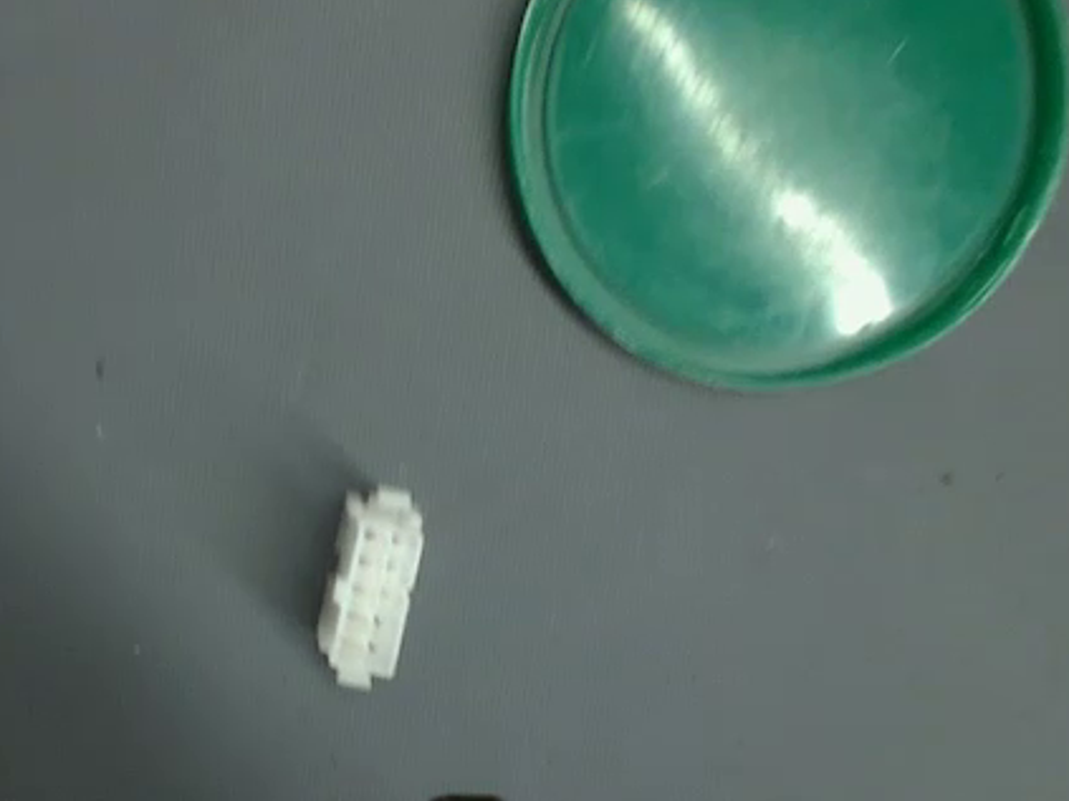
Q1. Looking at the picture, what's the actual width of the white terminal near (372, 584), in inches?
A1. About 0.5 in.

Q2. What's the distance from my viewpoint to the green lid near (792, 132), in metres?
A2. About 0.237 m.

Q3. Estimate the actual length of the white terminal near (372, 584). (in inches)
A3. About 1.2 in.

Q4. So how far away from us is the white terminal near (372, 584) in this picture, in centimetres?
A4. About 22.9 cm.

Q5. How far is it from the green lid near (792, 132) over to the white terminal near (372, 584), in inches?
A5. About 3.7 in.

